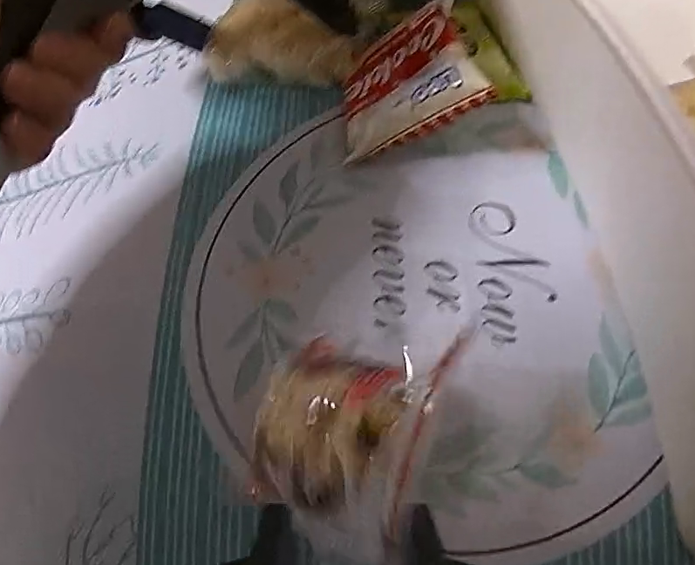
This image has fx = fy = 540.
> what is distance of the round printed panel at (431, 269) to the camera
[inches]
7.7in
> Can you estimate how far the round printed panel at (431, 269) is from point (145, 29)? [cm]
17.8cm
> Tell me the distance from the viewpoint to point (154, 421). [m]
0.187m
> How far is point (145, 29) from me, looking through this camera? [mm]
226mm
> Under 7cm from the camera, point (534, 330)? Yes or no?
no
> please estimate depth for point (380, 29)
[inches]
9.4in
